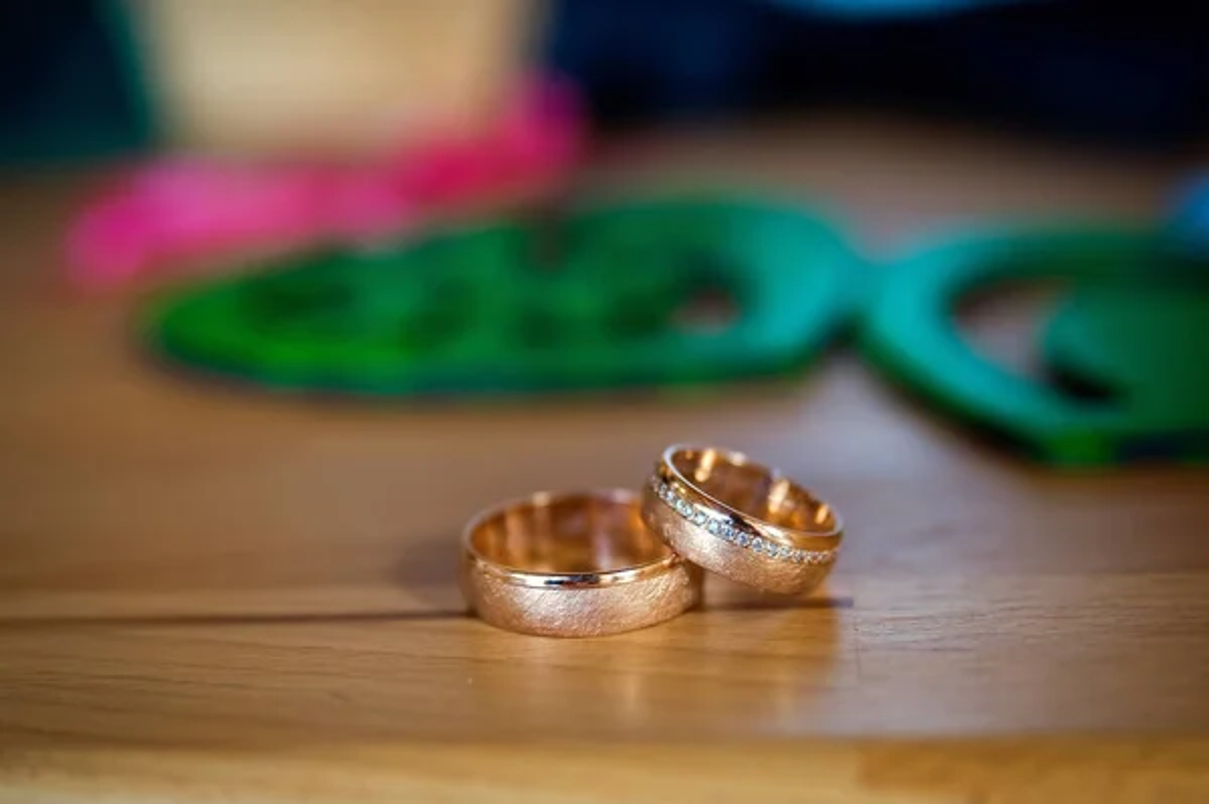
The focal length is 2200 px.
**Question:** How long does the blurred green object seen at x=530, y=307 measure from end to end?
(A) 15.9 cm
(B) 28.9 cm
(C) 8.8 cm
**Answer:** C

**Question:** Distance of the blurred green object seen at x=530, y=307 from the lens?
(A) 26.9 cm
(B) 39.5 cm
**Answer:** A

